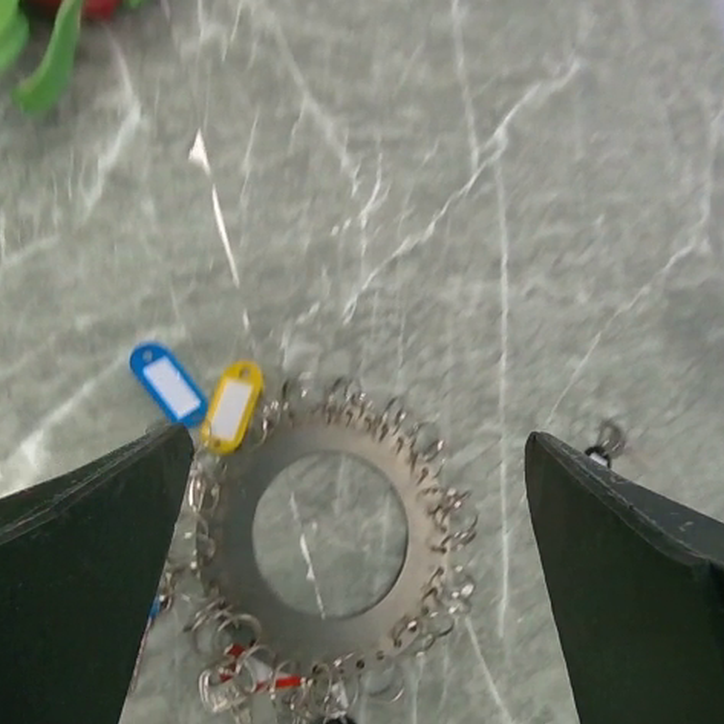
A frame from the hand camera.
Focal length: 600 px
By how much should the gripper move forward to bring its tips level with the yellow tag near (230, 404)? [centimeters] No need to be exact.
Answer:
~10 cm
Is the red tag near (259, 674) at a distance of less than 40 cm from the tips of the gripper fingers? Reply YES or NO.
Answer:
YES
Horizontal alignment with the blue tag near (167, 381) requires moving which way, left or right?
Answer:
left
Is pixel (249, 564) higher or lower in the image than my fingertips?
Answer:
lower
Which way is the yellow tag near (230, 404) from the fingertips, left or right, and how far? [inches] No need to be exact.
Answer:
3 in to the left
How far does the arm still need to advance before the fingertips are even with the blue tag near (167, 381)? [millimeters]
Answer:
~105 mm
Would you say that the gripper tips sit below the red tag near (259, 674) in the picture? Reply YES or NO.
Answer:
NO
